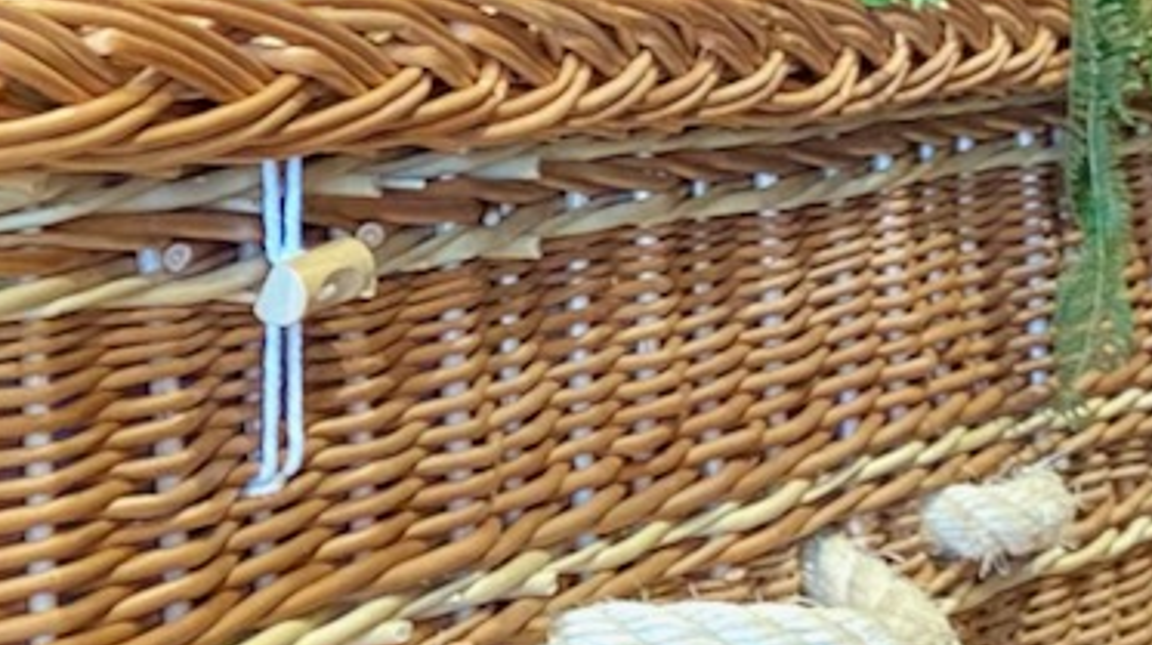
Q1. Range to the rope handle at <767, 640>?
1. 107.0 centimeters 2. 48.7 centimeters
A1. 1.

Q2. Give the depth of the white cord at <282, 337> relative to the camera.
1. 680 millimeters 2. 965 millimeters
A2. 2.

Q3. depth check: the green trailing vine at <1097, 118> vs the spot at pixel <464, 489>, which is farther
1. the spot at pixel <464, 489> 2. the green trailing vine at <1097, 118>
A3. 2.

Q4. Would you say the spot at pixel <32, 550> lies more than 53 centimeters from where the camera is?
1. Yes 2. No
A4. 1.

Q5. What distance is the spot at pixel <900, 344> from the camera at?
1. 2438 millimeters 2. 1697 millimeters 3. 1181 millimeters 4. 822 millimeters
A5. 3.

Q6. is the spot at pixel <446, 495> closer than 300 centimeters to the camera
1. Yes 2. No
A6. 1.

